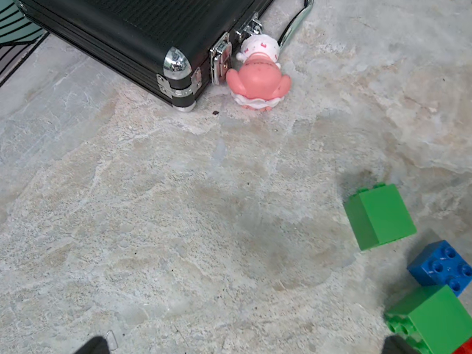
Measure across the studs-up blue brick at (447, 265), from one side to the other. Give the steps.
Physical span ≈ 3.4 cm
Edge pixels: (427, 285), (459, 254)
Apparent span = √((459 − 427)² + (285 − 254)²) = 45 px
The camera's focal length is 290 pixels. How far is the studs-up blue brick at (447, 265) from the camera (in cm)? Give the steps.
Depth = focal length × physical span ÷ apparent span = 290 × 3.4 ÷ 45 = 21.9 cm
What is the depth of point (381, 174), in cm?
26.2
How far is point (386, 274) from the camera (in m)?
0.232
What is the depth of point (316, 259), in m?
0.232
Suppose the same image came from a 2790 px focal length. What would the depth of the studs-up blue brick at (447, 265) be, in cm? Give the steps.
Depth = focal length × physical span ÷ apparent span = 2790 × 3.4 ÷ 45 = 210.8 cm
